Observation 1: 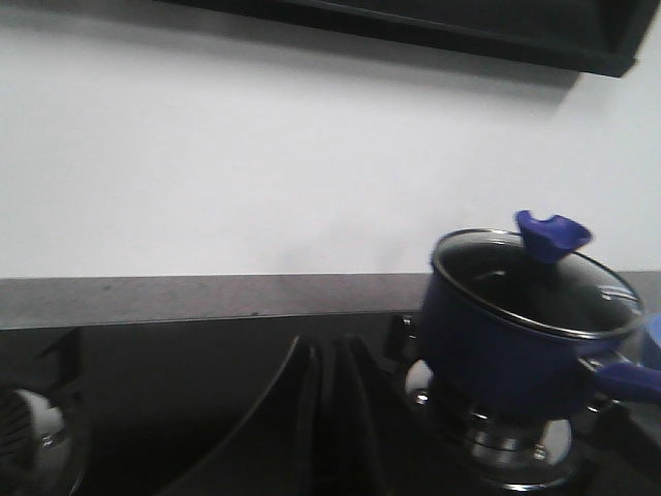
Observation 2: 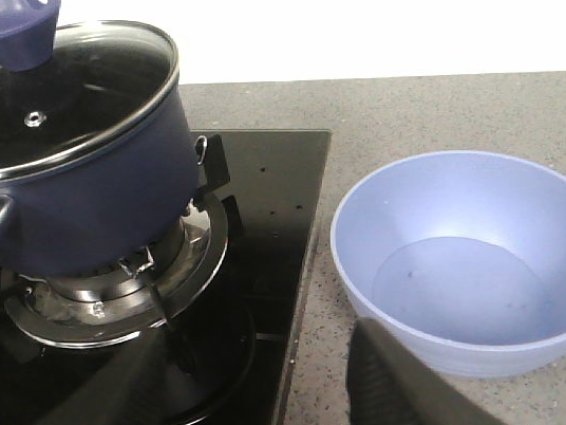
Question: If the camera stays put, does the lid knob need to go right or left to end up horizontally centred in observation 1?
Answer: Left.

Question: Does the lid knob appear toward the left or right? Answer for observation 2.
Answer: Left.

